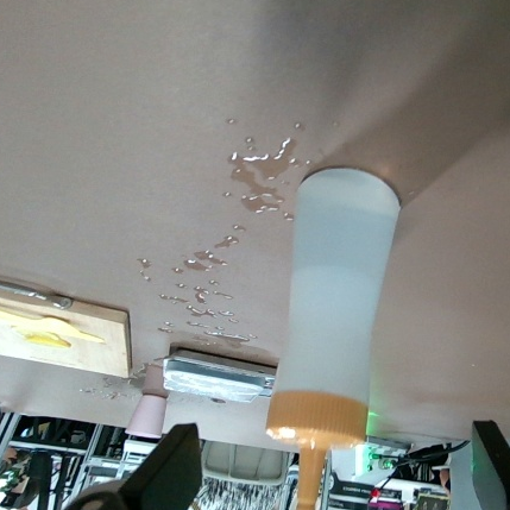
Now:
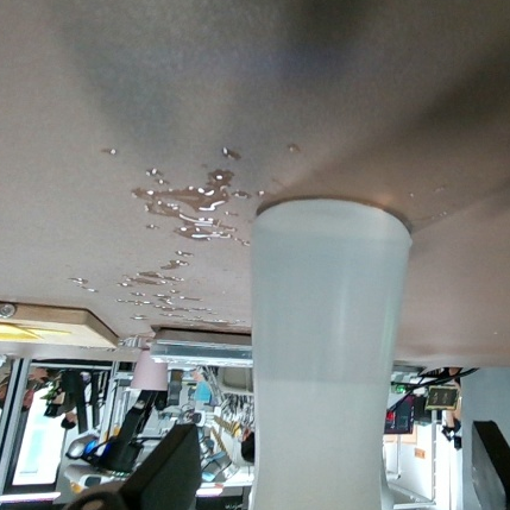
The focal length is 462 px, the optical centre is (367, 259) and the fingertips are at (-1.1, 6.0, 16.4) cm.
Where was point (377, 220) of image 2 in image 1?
[378, 188]
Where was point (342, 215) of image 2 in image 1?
[357, 182]
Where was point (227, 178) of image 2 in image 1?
[291, 148]
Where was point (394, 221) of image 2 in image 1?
[389, 190]
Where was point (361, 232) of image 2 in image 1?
[367, 197]
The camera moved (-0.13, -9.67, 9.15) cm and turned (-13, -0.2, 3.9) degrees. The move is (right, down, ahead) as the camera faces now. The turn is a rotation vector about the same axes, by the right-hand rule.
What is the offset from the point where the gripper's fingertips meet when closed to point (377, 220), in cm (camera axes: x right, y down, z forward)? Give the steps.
In image 1: (378, 188)
Lens distortion: small
Without the rotation = (378, 188) rotated by (13, 0.2, -3.9) degrees = (371, 74)
Parallax in y = 74 - 220 = -146 px
Pixels from centre = 74 - 259 = -185 px
Depth = (focal length * move down - pixels from centre * move ahead) / parallax = (462 * (-9.67) - (-185) * 9.15) / (-146) = (-4467.54 - (-1692.75)) / (-146) = -2774.79 / (-146) = 19.0 cm
Right of the camera = (x - centre x) * depth / focal length = (377 - 367) * 19.0 / 462 = 0.4 cm
Down from the camera = (y - centre y) * depth / focal length = (220 - 259) * 19.0 / 462 = -1.6 cm
From the fingertips = (right, down, depth) - fingertips = (0.4, -1.6, 19.0) - (-1.1, 6.0, 16.4) = (1.5, -7.6, 2.6) cm
Would closing now pinch that exact spot? no
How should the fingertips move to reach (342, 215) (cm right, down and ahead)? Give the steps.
In image 1: (357, 182)
Lens distortion: small
Without the rotation = (357, 182) rotated by (13, 0.2, -3.9) degrees = (349, 69)
Parallax in y = 69 - 215 = -146 px
Pixels from centre = 69 - 259 = -190 px
Depth = (focal length * move down - pixels from centre * move ahead) / parallax = (462 * (-9.67) - (-190) * 9.15) / (-146) = (-4467.54 - (-1738.5)) / (-146) = -2729.04 / (-146) = 18.7 cm
Right of the camera = (x - centre x) * depth / focal length = (342 - 367) * 18.7 / 462 = -1.0 cm
Down from the camera = (y - centre y) * depth / focal length = (215 - 259) * 18.7 / 462 = -1.8 cm
From the fingertips = (right, down, depth) - fingertips = (-1.0, -1.8, 18.7) - (-1.1, 6.0, 16.4) = (0.1, -7.8, 2.3) cm
Would closing now pinch that exact spot? no
